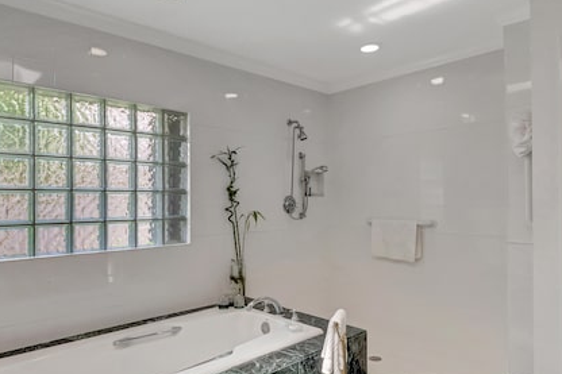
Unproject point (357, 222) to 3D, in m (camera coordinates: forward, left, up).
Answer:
(3.52, -0.69, -0.32)

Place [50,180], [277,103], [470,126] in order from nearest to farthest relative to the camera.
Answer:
1. [50,180]
2. [470,126]
3. [277,103]

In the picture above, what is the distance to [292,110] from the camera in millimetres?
3482

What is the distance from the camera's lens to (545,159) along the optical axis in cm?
208

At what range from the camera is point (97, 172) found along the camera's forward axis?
7.72 feet

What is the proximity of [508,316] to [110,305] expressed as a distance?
240 centimetres

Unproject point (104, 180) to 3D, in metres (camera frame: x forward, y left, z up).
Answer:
(2.38, 1.08, 0.04)

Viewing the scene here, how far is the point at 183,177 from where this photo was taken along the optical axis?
2770 mm

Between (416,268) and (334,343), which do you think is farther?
(416,268)

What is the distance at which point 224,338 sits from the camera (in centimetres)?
258

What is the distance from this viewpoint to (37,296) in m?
2.06

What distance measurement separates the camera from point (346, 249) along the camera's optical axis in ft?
11.8

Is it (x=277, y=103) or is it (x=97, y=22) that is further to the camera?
(x=277, y=103)

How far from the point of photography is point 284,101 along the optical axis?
342 centimetres

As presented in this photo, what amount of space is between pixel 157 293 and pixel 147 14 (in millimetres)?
1733

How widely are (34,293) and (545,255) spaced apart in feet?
8.94

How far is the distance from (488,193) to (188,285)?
7.18 feet

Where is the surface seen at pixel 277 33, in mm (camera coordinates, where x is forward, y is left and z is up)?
(2602, 24, 1002)

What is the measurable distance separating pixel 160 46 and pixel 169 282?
1.58m

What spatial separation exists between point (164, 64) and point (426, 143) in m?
2.02

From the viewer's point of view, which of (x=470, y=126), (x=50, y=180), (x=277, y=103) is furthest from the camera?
(x=277, y=103)

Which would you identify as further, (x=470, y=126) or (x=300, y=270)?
(x=300, y=270)

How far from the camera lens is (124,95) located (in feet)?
8.03
